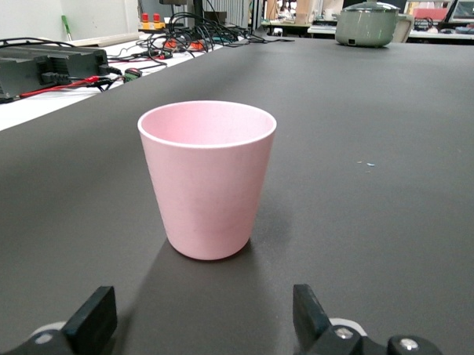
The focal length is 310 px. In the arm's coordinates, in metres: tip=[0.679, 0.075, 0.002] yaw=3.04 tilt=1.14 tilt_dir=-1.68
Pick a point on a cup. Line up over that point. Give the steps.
Cup: pixel (208, 179)
Going straight down, the gripper lands at: (206, 306)
Error right in the picture ≈ 0.003 m
Error up in the picture ≈ 0.019 m
Picture right, in the arm's axes = (cos(yaw), sin(yaw)) = (cos(3.04), sin(3.04)) = (-0.995, 0.101)
Picture up, in the arm's axes = (-sin(yaw), cos(yaw)) = (-0.101, -0.995)
Move = error right * picture right + error up * picture up = 0.003 * (-0.995, 0.101) + 0.019 * (-0.101, -0.995) = (-0.005, -0.019) m
Goal = tip + move = (0.679, 0.075) + (-0.005, -0.019) = (0.674, 0.056) m
Length of the move = sqrt((-0.005)^2 + (-0.019)^2) = 0.01965 m
Already lined up (within 0.02 m)? 0.01965 < 0.02, so yes
